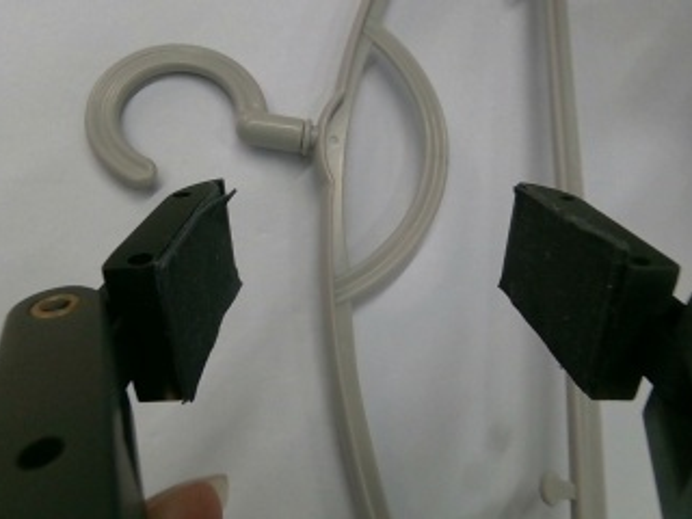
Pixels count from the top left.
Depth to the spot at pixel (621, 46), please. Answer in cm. 24.6 centimetres.
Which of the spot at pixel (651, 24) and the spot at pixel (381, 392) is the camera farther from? The spot at pixel (651, 24).
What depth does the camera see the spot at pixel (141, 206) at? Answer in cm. 16.6 centimetres.
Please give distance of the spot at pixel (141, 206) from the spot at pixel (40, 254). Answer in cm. 3.6 centimetres.
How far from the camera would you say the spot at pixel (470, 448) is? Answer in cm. 16.8 centimetres.
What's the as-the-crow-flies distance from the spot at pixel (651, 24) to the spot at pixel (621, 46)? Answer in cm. 3.0 centimetres.
